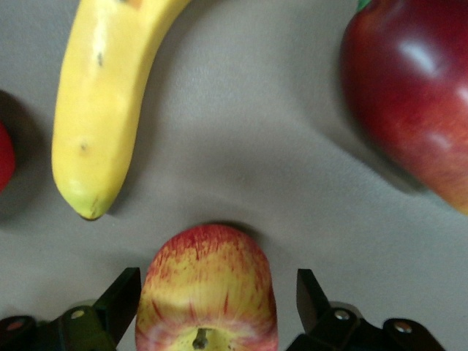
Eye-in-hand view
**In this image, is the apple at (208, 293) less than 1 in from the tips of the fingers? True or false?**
false

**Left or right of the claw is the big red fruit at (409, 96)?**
Hmm, right.

